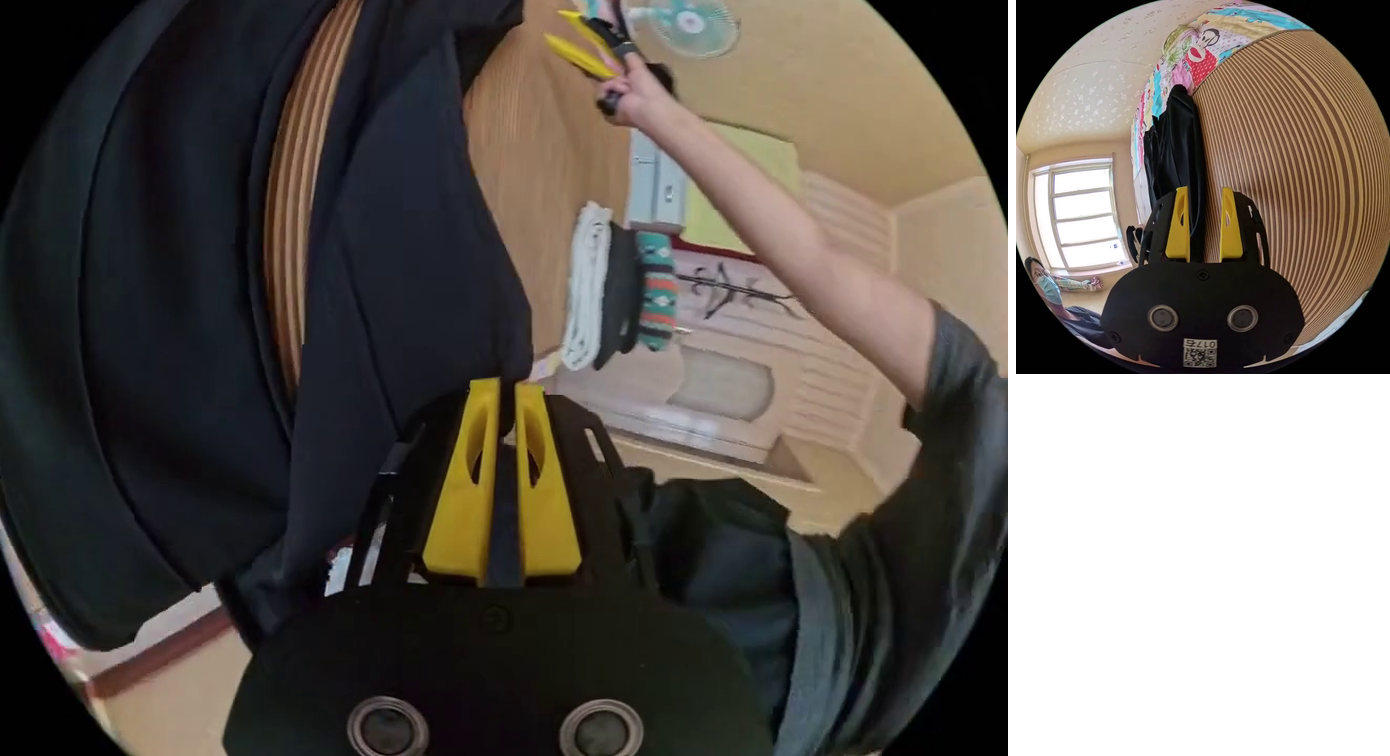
Operator: How far into the scene is pixel 1181,98, counting from the camera? Round it.
Robot: 22 centimeters
Operator: Would pixel 1181,131 be more than 40 centimeters from the camera in this shot?
Robot: no
Operator: Distance, pixel 1189,142 to pixel 1185,128? Round it.
Robot: 4 centimeters
Operator: depth of pixel 1163,151
Round it.
Robot: 32 centimeters
